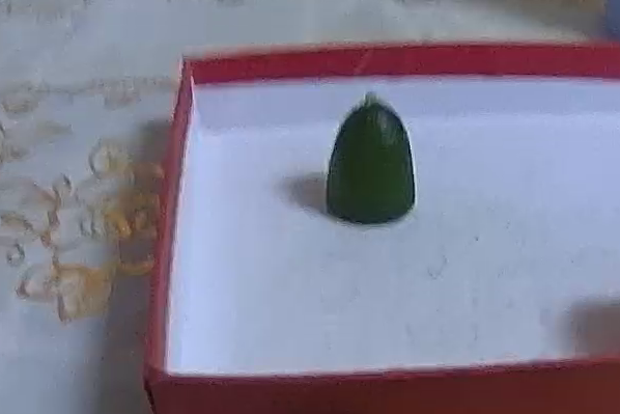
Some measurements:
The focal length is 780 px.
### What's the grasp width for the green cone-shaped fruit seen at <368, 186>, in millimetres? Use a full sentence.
The green cone-shaped fruit seen at <368, 186> has a width of 27 mm.

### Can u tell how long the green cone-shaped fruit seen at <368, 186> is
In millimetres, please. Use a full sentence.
The estimated length of the green cone-shaped fruit seen at <368, 186> is 43 mm.

